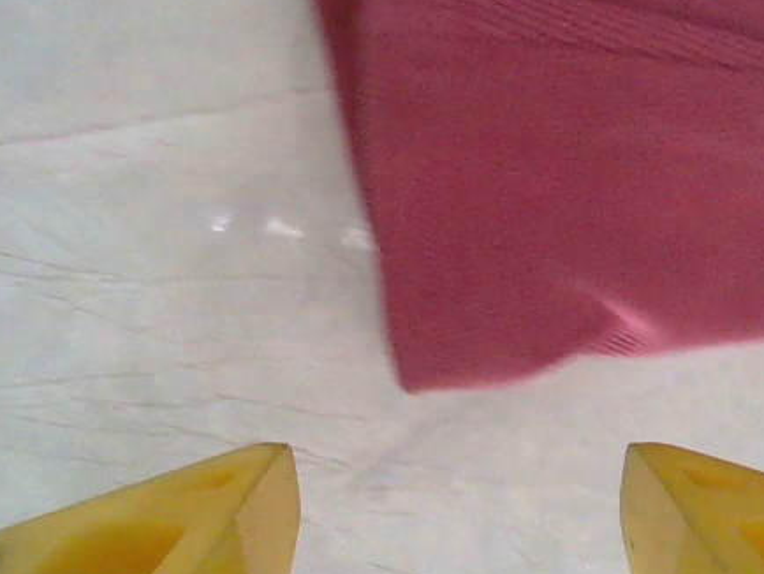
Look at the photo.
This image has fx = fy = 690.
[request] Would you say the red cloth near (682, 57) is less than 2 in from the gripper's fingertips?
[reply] No
